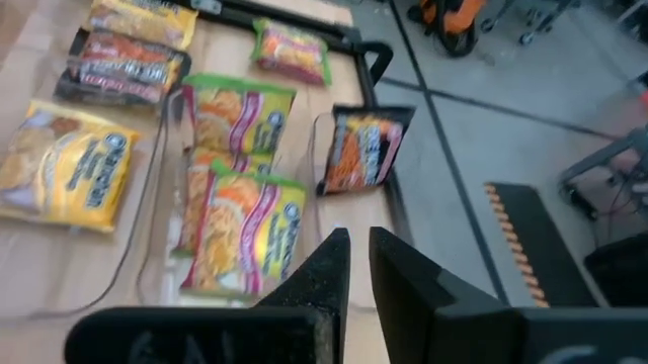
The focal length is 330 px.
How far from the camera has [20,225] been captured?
0.335m

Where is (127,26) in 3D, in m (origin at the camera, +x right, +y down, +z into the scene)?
(-0.295, -0.233, 0.481)

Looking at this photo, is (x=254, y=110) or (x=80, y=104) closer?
(x=254, y=110)

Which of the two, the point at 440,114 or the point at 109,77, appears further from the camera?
the point at 440,114

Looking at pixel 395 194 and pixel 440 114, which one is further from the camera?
pixel 440 114

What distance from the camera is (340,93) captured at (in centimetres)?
63.5

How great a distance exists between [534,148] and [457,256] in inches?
53.48

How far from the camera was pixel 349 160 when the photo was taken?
45.2cm

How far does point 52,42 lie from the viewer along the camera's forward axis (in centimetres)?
45.7

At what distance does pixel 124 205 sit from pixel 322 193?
25.7cm

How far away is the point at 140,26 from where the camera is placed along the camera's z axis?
491 mm

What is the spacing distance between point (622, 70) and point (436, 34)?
3.148 meters

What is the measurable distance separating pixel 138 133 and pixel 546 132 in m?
3.017

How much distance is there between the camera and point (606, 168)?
7.335 ft

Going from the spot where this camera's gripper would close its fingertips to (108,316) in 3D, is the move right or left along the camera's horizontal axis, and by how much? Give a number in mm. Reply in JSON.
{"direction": "left", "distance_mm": 34}

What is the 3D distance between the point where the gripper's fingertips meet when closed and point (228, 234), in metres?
0.270

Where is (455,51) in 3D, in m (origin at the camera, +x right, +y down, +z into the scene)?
(1.067, -1.096, 2.693)

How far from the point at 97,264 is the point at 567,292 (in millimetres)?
2172

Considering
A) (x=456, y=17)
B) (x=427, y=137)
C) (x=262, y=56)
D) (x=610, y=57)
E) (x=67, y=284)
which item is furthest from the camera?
(x=610, y=57)

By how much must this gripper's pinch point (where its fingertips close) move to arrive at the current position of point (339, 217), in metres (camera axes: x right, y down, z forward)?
(0.010, 0.032, 0.378)

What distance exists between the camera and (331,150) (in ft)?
1.420

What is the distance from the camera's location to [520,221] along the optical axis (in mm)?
1939

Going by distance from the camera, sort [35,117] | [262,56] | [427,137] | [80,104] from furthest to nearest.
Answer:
1. [427,137]
2. [262,56]
3. [80,104]
4. [35,117]

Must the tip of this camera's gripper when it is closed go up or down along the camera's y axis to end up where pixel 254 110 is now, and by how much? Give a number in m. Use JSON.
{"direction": "up", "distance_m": 0.103}

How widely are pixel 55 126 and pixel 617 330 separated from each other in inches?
18.66

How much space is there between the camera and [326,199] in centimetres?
49.6

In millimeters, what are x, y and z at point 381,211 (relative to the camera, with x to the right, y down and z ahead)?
(88, 45, 523)
